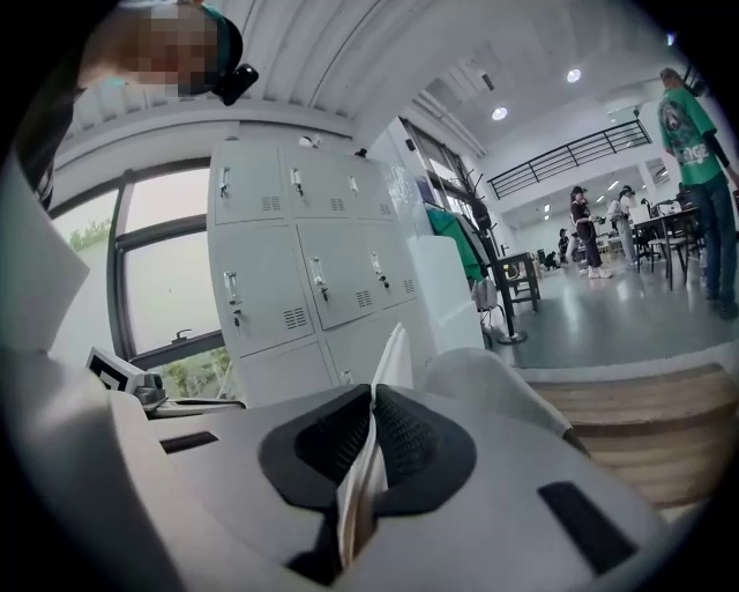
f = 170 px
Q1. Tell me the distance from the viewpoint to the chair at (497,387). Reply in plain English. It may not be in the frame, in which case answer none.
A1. The scene depth at the chair at (497,387) is 1.4 feet.

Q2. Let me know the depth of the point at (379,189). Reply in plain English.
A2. The point at (379,189) has a depth from the camera of 3.1 feet.

